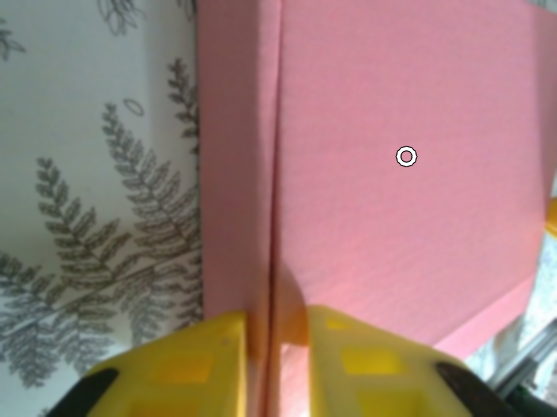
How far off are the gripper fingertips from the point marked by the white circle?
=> Around 6.4 cm.
